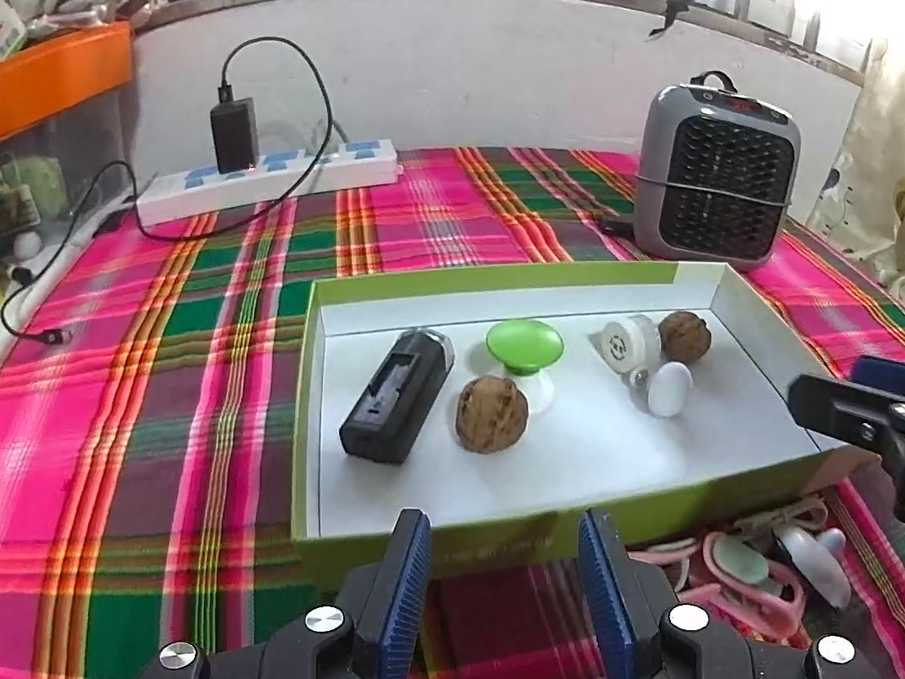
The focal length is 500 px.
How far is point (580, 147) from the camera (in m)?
0.585
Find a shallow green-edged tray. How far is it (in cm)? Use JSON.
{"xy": [373, 534], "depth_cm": 13.5}
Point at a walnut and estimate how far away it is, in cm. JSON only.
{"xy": [491, 413], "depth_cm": 19.0}
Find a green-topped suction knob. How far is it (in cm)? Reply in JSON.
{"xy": [523, 349], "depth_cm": 20.9}
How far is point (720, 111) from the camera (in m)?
0.267
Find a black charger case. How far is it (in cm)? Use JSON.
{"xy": [395, 402], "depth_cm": 19.2}
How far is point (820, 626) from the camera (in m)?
0.153
